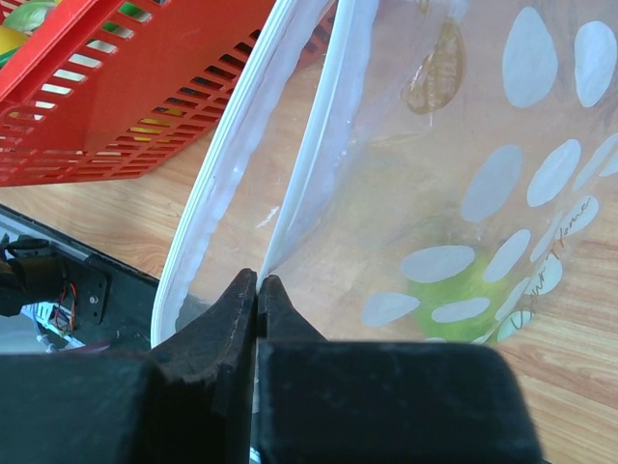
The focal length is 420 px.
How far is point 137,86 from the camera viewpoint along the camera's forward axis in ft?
0.938

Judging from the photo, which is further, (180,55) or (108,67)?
(180,55)

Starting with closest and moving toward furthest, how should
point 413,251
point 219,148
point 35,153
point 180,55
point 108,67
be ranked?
1. point 219,148
2. point 413,251
3. point 108,67
4. point 180,55
5. point 35,153

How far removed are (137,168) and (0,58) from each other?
0.156m

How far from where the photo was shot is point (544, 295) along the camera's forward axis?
0.323m

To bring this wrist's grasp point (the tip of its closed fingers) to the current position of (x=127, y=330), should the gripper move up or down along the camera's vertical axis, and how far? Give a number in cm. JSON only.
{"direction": "down", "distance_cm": 10.5}

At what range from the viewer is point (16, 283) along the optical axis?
0.456m

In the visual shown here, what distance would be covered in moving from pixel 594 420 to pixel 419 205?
0.819ft

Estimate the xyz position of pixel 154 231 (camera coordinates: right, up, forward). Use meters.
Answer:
(-0.183, 0.001, 0.479)

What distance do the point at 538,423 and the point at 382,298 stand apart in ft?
0.712

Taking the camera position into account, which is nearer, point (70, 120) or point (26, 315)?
point (70, 120)

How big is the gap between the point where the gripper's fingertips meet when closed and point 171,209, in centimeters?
35.1

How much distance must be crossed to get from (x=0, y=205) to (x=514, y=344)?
715 mm

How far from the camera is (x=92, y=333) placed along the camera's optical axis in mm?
524

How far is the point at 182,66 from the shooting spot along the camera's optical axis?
28.8 centimetres

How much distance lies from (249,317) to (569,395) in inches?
12.28

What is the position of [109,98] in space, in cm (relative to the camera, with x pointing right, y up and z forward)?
(-14.3, 9.6, 28.4)

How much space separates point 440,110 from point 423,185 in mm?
32

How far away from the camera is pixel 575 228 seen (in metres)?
0.301

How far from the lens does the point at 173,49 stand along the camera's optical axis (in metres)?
0.264

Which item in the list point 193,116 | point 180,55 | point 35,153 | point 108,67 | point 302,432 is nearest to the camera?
point 302,432

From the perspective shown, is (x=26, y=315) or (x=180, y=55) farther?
(x=26, y=315)

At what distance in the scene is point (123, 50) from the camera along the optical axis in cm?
24.1

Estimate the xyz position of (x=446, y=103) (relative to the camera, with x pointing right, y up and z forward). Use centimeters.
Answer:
(5.3, 4.9, 16.4)

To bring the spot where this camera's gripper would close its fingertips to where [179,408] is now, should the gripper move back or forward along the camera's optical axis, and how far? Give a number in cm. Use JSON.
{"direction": "back", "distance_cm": 10.2}

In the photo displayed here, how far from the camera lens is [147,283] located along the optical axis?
1.587ft

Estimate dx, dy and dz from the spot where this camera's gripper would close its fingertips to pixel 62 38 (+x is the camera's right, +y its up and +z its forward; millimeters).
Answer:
(-106, 114, 48)
